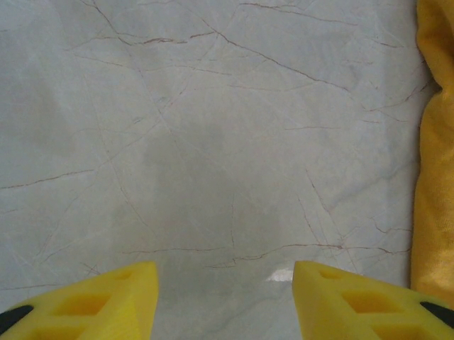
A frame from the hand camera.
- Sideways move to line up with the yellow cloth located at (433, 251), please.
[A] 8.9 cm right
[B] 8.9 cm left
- [A] 8.9 cm right
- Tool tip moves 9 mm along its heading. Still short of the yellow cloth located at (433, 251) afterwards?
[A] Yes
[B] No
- [A] Yes
